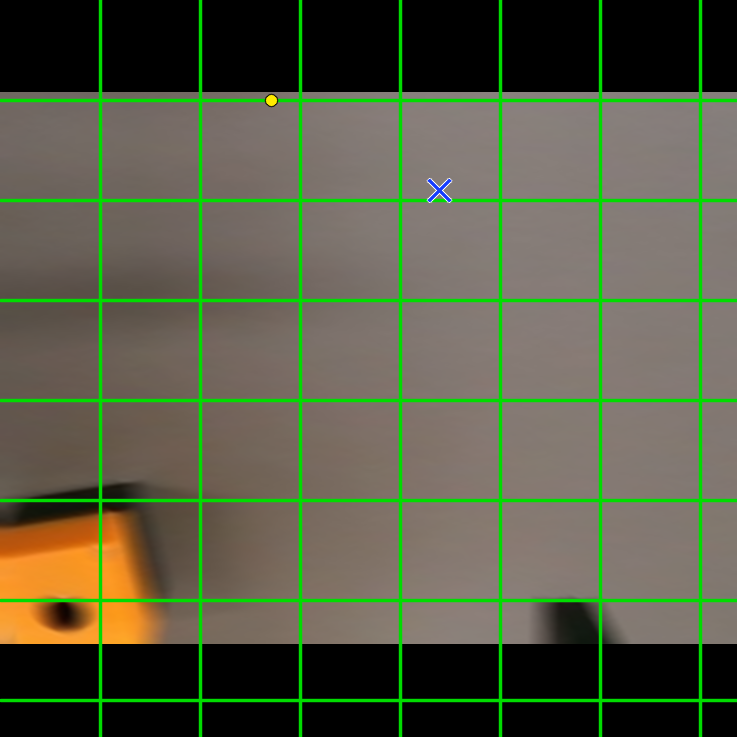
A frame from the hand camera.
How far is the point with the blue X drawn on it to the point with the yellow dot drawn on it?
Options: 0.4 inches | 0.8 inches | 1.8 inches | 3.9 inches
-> 3.9 inches
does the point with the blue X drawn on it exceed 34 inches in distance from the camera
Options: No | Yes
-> No
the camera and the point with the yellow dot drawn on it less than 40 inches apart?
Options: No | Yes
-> Yes
